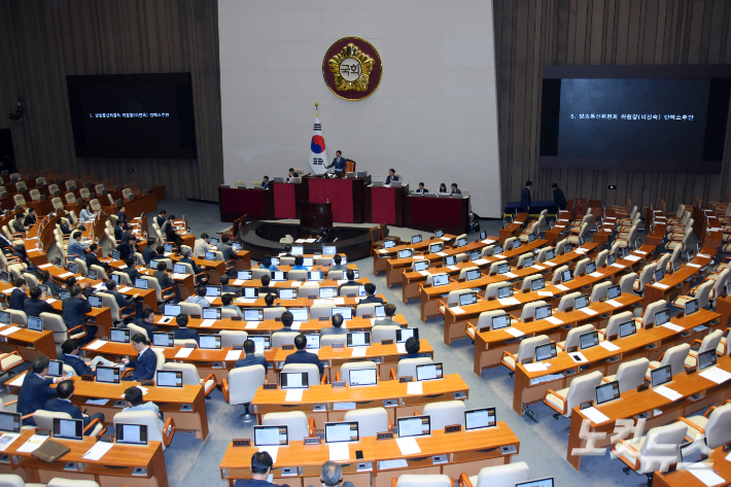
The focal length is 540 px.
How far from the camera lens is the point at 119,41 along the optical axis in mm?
20734

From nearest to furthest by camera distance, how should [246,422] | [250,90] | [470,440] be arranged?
1. [470,440]
2. [246,422]
3. [250,90]

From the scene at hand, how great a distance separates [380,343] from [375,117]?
1175 cm

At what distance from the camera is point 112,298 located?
928 centimetres

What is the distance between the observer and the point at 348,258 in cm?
1407

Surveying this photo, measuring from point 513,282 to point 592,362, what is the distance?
126 inches

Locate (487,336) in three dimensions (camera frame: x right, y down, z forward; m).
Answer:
(1.77, 1.35, 7.84)

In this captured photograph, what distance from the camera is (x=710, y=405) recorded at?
280 inches

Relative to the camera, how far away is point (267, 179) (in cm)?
1745

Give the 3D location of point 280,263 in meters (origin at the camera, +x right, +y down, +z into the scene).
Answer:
(-1.89, 0.43, 11.98)

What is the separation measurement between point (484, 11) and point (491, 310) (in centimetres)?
1099

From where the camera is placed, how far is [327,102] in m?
18.2

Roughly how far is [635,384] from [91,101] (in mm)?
21245

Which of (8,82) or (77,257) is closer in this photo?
(77,257)

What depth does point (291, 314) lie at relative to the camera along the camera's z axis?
8.01m

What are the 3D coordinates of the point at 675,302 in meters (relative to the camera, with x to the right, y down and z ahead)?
(5.45, 1.03, 9.47)

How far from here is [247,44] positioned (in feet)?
60.5

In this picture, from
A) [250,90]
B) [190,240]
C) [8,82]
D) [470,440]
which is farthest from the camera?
[8,82]

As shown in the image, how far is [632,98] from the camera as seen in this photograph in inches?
624

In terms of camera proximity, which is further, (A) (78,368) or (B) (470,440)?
(A) (78,368)

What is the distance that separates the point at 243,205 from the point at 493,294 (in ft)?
34.1

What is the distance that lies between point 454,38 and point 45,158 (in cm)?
1751

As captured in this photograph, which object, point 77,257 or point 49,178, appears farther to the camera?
point 49,178
